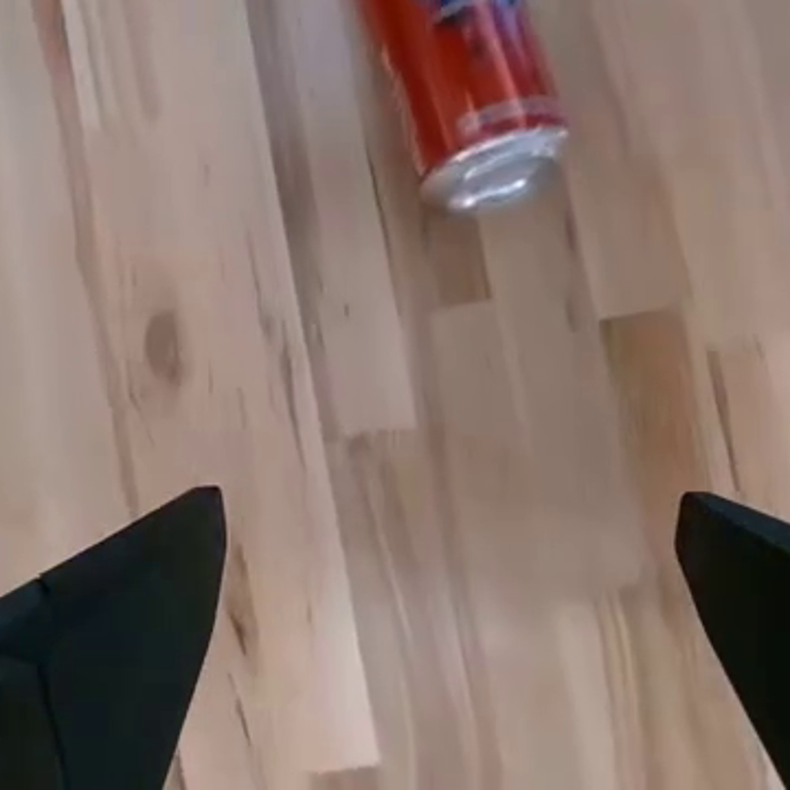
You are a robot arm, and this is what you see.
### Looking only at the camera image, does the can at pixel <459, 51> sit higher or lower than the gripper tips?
higher

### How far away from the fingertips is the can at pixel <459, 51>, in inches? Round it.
8 inches

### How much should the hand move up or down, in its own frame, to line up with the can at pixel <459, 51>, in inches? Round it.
up by 3 inches

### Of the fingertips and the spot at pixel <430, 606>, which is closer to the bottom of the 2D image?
the spot at pixel <430, 606>

